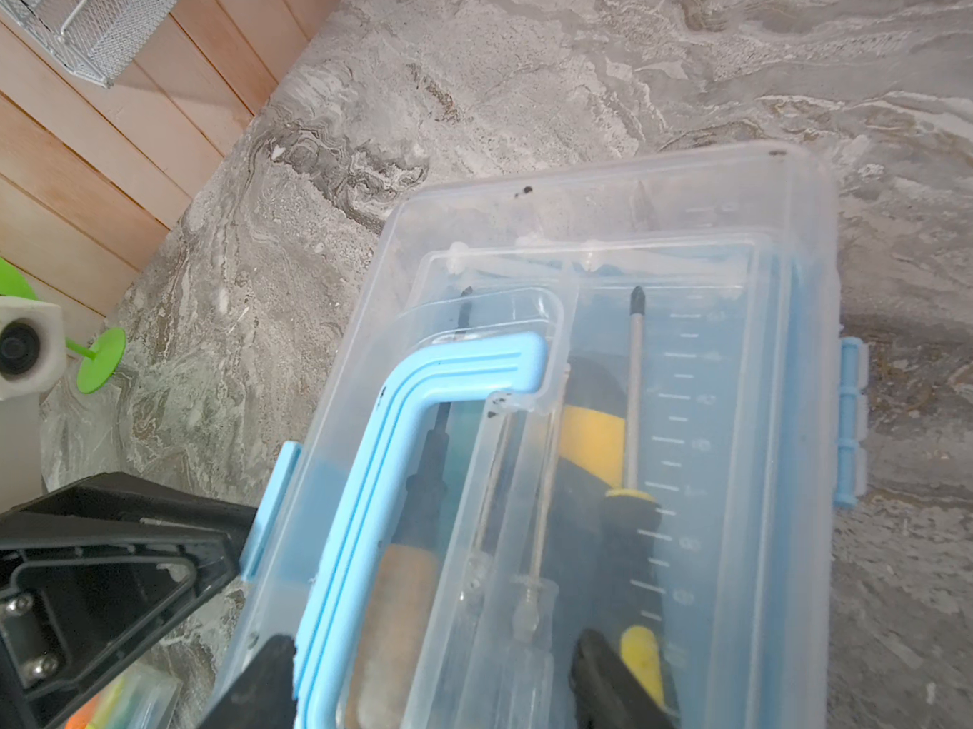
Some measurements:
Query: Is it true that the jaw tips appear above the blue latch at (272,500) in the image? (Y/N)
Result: N
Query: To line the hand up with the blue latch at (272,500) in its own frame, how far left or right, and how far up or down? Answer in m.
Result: left: 0.057 m, down: 0.028 m
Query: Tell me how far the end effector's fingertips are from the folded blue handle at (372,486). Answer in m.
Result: about 0.054 m
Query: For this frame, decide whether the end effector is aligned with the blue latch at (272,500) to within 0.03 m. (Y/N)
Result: N
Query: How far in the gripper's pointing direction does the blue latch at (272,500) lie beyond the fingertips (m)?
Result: about 0.080 m
